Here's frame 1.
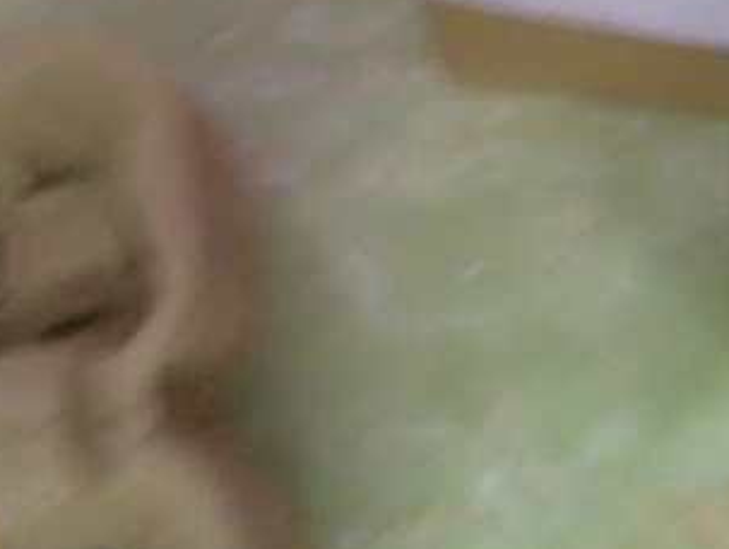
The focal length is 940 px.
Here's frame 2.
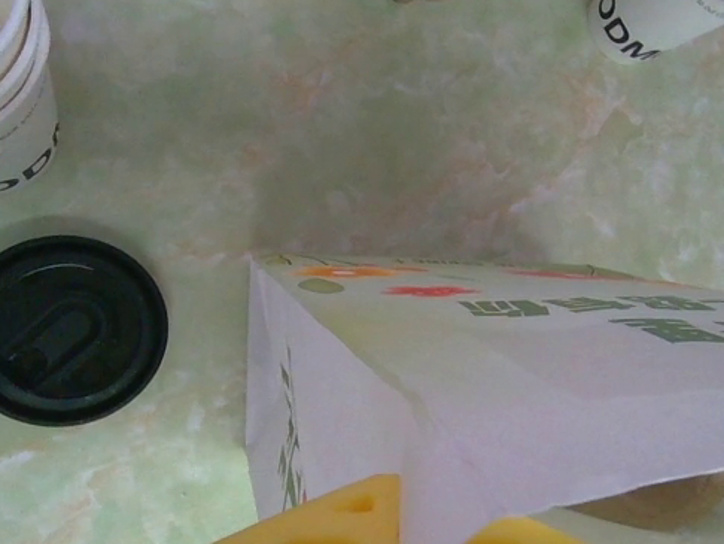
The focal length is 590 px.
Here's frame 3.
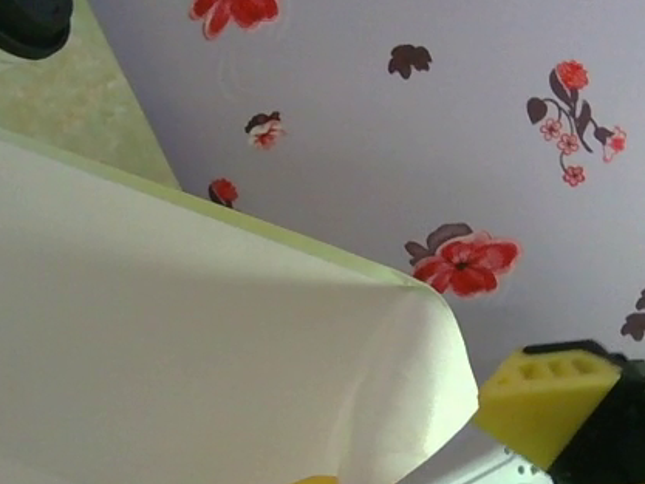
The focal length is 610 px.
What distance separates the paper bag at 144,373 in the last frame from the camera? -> about 13 centimeters
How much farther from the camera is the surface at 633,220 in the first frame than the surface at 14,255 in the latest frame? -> 18 centimeters
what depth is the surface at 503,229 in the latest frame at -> about 63 centimeters
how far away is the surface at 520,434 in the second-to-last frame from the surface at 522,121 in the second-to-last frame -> about 36 centimeters
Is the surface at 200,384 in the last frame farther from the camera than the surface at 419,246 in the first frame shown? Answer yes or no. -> no
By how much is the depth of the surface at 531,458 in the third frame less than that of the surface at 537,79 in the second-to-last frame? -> 16 centimeters
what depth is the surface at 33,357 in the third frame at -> about 13 centimeters
